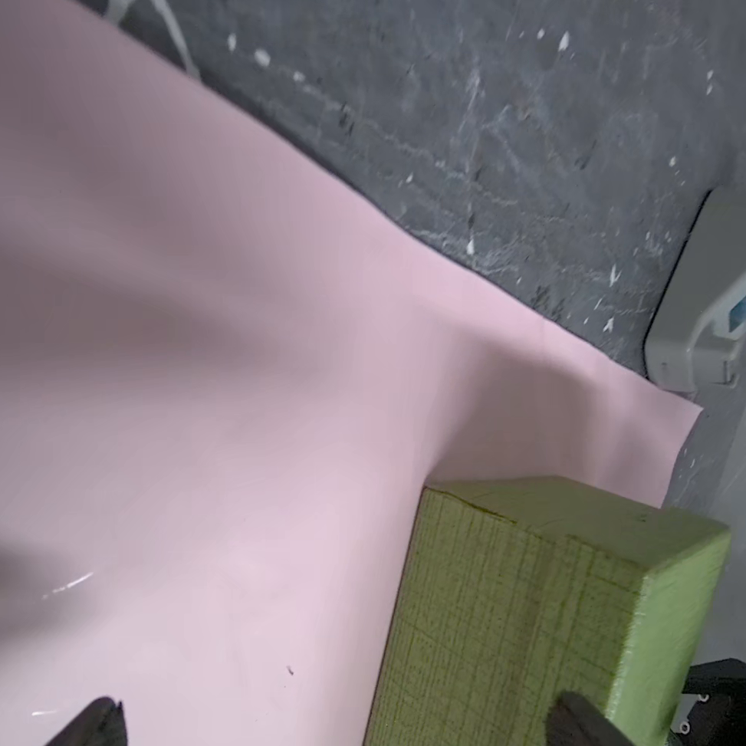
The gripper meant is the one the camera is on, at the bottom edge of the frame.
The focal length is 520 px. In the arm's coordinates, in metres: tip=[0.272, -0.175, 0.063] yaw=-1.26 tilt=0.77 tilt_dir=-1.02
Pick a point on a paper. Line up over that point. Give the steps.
Paper: pixel (44, 385)
Where the gripper would land: (192, 606)
Error right in the picture ≈ -0.026 m
Error up in the picture ≈ 0.057 m
Picture right, in the arm's axes = (cos(yaw), sin(yaw)) = (cos(-1.26), sin(-1.26)) = (0.306, -0.952)
Picture up, in the arm's axes = (-sin(yaw), cos(yaw)) = (0.952, 0.306)
Move = error right × picture right + error up × picture up = -0.026 × (0.306, -0.952) + 0.057 × (0.952, 0.306) = (0.046, 0.042) m
Target = tip + move = (0.272, -0.175) + (0.046, 0.042) = (0.318, -0.133) m
Distance to move = √(0.046² + 0.042²) = 0.062 m
Lined up already (within 0.02 m)? 0.062 ≥ 0.02, so no
